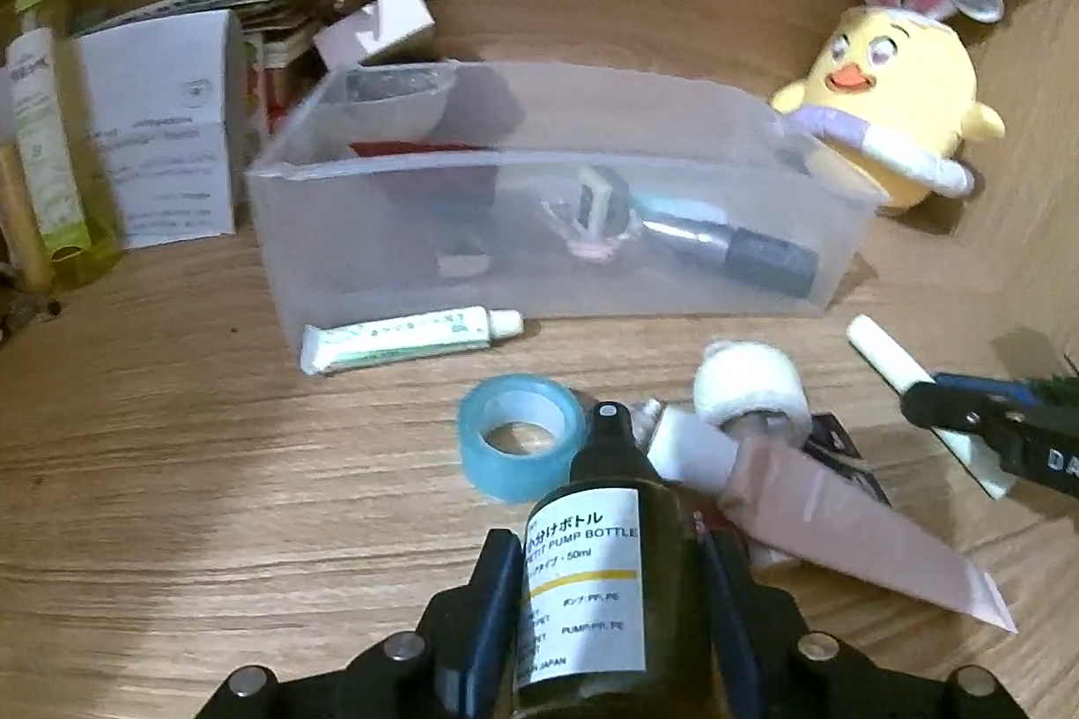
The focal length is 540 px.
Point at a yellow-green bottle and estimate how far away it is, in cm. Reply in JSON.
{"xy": [615, 639], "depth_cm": 8.6}
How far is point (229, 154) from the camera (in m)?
0.214
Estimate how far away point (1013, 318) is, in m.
0.323
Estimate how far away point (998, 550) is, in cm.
17.5
